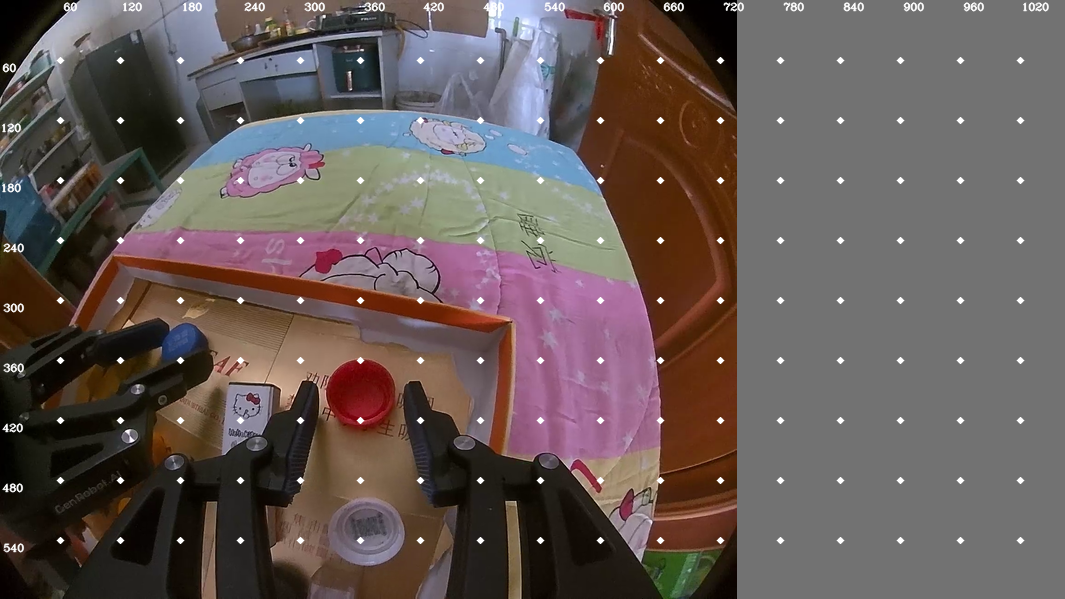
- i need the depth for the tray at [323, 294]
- Approximately 135 mm.
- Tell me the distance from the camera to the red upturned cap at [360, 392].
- Depth: 121 mm.
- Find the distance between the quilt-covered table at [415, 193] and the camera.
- I'd estimate 210 mm.
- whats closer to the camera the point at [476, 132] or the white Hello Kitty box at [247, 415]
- The white Hello Kitty box at [247, 415] is nearer.
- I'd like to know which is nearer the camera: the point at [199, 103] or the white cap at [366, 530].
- The nearer one is the white cap at [366, 530].
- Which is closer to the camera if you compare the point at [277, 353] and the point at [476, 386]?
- The point at [476, 386] is in front.
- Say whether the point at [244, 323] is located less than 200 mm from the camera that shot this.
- Yes
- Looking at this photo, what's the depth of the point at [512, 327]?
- Its depth is about 108 mm.
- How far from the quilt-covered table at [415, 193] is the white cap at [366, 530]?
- I get 224 mm.
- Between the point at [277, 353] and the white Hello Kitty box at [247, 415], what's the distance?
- Looks like 40 mm.
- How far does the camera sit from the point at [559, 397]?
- Depth: 122 mm.
